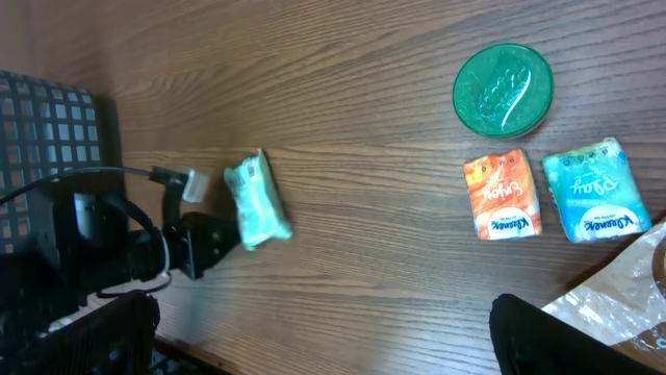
If someone pokes the left side of the green-lidded jar from the camera's perspective, does it slide closer or farther with respect to the green packet near column 264, row 224?
Farther
Starting from the centre of the picture, which direction leads toward the green-lidded jar, right or left?
Right
To make the green-lidded jar as far from the camera as the green packet near column 264, row 224, which way would the green-lidded jar need to move, away from the camera or toward the camera?
Away from the camera
